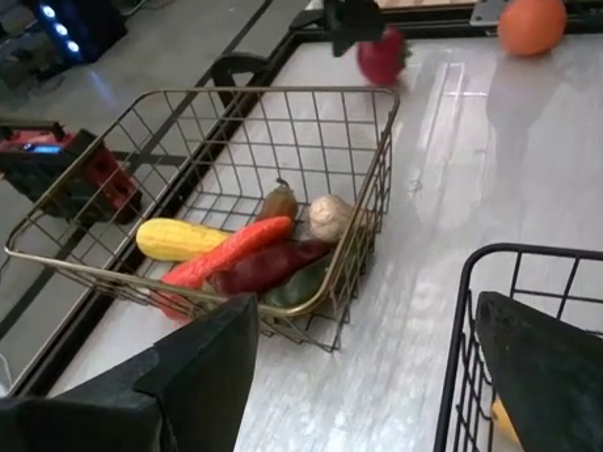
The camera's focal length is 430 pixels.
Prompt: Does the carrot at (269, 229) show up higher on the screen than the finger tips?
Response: Yes.

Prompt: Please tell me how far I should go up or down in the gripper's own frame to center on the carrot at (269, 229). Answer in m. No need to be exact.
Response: The up/down move of the end effector in its own frame that lines it up with the carrot at (269, 229) is 0.07 meters down.

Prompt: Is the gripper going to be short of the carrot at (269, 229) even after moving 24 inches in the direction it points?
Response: no

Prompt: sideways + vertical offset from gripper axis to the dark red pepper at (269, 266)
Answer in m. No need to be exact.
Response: It's 0.06 meters to the left and 0.08 meters down.

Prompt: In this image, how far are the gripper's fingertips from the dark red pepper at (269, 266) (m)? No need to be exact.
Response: 0.25 meters, roughly.

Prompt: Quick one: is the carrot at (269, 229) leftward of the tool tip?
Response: yes

